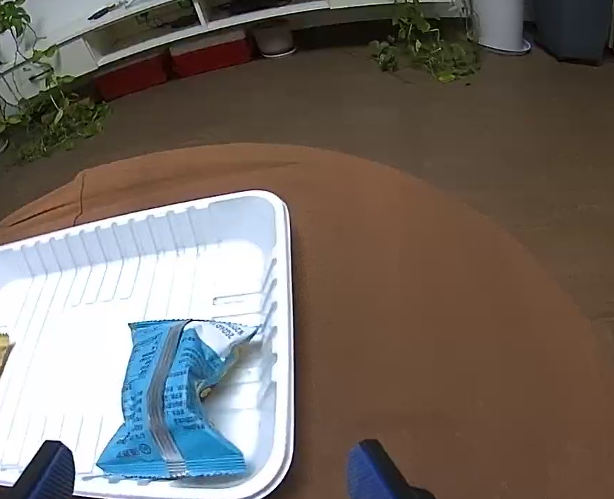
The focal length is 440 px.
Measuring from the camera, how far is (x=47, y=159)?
1.612 metres

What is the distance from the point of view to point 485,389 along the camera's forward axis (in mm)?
210

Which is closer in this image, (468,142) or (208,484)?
(208,484)

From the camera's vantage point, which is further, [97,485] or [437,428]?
[437,428]

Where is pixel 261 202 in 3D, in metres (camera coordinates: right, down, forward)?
(-0.030, -0.032, 0.293)

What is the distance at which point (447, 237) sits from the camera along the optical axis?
28.9 centimetres

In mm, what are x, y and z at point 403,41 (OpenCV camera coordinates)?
(468, -936, 1747)

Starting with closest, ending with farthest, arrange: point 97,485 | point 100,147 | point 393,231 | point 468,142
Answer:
point 97,485 → point 393,231 → point 468,142 → point 100,147

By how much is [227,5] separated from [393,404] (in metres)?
1.963

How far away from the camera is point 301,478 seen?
18.7cm

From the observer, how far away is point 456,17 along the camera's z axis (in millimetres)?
1774

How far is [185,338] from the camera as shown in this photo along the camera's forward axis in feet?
0.685

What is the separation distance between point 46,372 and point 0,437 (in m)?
0.058

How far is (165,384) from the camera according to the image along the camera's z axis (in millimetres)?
190

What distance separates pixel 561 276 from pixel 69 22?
2.177m

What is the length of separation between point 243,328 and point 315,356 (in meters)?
0.044

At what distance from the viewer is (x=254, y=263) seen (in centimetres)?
29.5

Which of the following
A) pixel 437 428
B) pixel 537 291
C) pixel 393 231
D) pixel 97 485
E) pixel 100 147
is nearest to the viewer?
pixel 97 485

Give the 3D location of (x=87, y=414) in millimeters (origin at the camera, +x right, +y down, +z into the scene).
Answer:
(-131, 99, 222)

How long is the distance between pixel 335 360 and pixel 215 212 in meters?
0.135

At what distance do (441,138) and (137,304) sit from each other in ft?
3.874

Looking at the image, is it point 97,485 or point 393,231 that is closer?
point 97,485

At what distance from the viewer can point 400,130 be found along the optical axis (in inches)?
51.47
